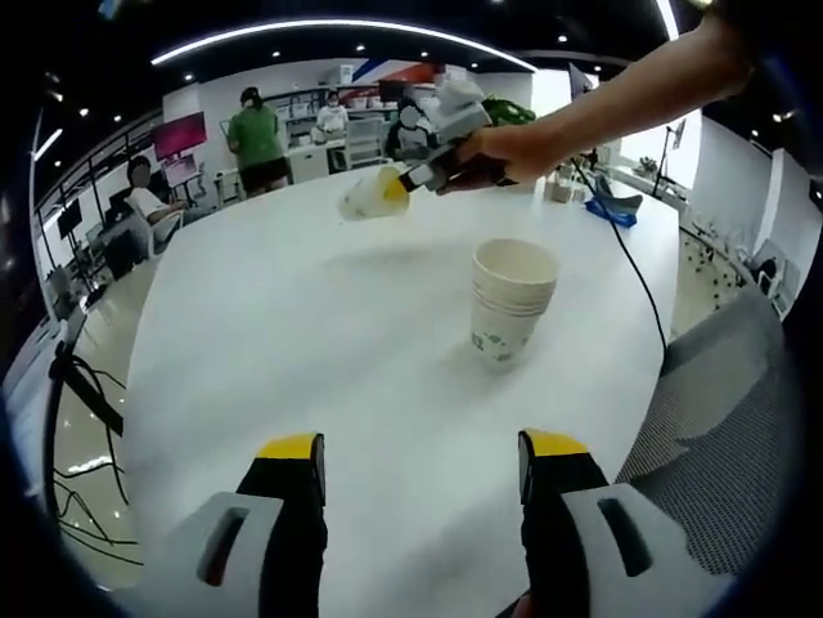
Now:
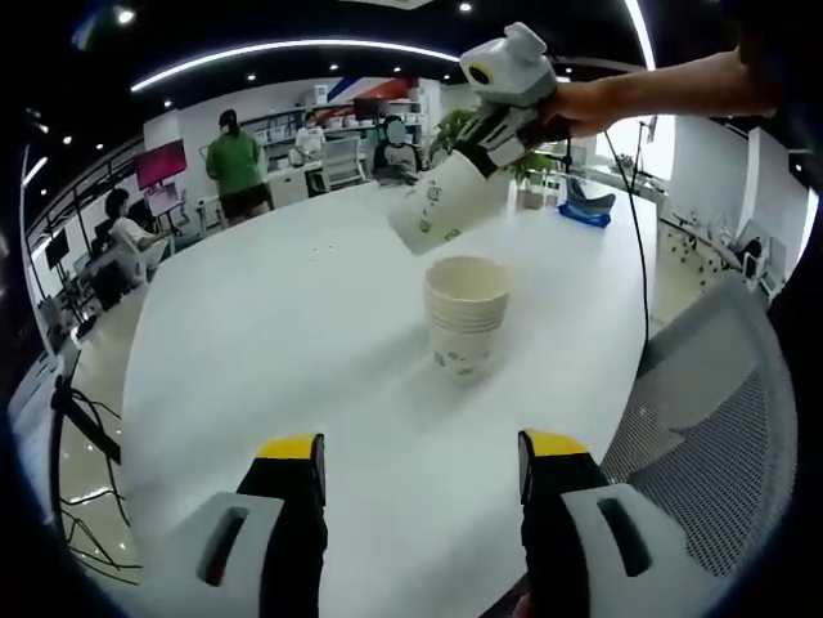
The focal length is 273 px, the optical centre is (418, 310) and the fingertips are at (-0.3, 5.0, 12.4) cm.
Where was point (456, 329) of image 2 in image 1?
[502, 311]
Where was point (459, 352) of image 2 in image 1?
[501, 335]
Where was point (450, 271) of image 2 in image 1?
[501, 251]
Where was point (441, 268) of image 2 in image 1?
[491, 248]
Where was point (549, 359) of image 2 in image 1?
[579, 353]
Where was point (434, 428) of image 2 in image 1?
[459, 413]
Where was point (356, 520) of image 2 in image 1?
[361, 502]
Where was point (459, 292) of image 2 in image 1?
[511, 273]
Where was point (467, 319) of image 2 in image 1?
[515, 302]
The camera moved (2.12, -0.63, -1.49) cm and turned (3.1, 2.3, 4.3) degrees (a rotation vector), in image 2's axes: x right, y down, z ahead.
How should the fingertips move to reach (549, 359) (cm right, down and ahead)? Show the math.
In image 1: (579, 353)
Lens distortion: too large to triangulate
Estimated depth ≈ 29.2 cm
Right of the camera ≈ 15.5 cm
Down from the camera ≈ 5.9 cm
From the fingertips = (right, down, depth) − fingertips = (15.5, 5.9, 29.2) − (-0.3, 5.0, 12.4) = (15.8, 0.9, 16.8) cm
Between the fingers? no
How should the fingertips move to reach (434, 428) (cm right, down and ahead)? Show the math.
In image 1: (459, 413)
Lens distortion: too large to triangulate
Estimated depth ≈ 23.7 cm
Right of the camera ≈ 1.5 cm
Down from the camera ≈ 11.0 cm
From the fingertips = (right, down, depth) − fingertips = (1.5, 11.0, 23.7) − (-0.3, 5.0, 12.4) = (1.8, 6.0, 11.3) cm
Between the fingers? no
